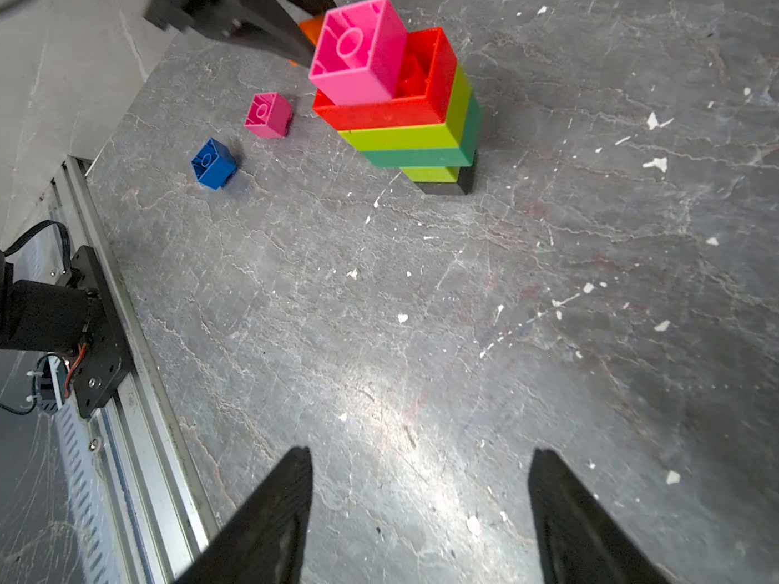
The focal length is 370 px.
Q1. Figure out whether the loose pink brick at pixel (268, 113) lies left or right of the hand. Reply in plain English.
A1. Aligning the TCP with the loose pink brick at pixel (268, 113) requires a shift to the left.

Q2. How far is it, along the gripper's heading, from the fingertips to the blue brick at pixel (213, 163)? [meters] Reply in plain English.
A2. In the gripper's forward direction, the gap from the tips to the blue brick at pixel (213, 163) measures 0.285 m.

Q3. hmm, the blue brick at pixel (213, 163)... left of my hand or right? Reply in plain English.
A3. To center on the blue brick at pixel (213, 163), the arm must translate left.

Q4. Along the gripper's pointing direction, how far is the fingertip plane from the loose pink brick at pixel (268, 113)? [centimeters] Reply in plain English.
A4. The approach depth from the fingertips to the loose pink brick at pixel (268, 113) is about 29.1 cm.

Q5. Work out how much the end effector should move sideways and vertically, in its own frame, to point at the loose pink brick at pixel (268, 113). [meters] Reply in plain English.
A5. The in-plane displacement from the gripper axis to the loose pink brick at pixel (268, 113) amounts to 0.146 m left and 0.041 m up.

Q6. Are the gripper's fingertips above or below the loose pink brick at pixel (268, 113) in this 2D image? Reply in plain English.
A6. In the 2D image, the gripper's fingertips are below the loose pink brick at pixel (268, 113).

